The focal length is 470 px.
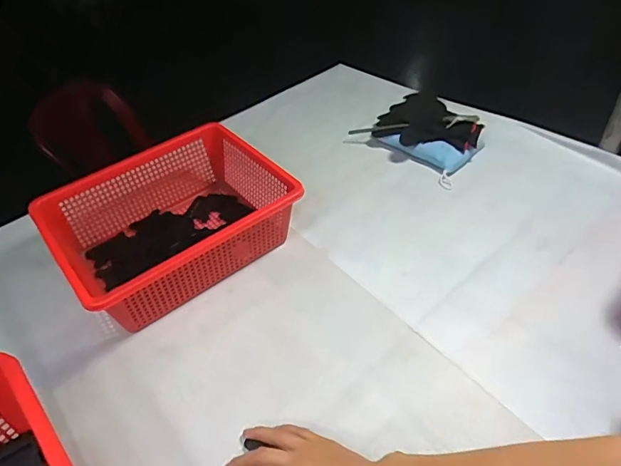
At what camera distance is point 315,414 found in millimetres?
498

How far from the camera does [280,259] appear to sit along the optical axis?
662 millimetres

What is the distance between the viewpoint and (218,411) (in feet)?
1.658

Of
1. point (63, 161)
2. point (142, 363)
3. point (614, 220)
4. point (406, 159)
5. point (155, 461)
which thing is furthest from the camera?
point (63, 161)

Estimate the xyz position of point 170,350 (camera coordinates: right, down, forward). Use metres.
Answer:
(-0.168, 0.140, 0.565)

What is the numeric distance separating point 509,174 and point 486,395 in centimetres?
42.5

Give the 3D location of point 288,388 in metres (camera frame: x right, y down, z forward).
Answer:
(-0.024, 0.169, 0.513)

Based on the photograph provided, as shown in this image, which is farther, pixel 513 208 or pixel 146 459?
pixel 513 208

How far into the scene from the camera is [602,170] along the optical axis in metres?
0.765

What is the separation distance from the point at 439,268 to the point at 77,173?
1.029 metres

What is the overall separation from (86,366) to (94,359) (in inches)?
0.45

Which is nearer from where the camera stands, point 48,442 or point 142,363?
point 48,442

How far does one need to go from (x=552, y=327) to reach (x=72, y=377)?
1.896ft

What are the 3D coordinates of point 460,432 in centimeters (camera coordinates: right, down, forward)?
(15.2, 20.1, 47.7)

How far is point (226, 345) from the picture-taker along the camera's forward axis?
1.834ft

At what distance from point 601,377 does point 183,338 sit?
48.4cm

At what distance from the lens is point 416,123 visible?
32.45 inches

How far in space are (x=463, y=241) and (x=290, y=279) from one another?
0.841 feet

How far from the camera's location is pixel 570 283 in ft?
2.080

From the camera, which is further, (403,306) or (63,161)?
(63,161)

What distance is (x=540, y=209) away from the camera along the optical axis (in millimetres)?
732

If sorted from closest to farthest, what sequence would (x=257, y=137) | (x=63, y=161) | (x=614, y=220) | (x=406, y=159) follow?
1. (x=614, y=220)
2. (x=406, y=159)
3. (x=257, y=137)
4. (x=63, y=161)

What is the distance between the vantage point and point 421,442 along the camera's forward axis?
47.5 centimetres
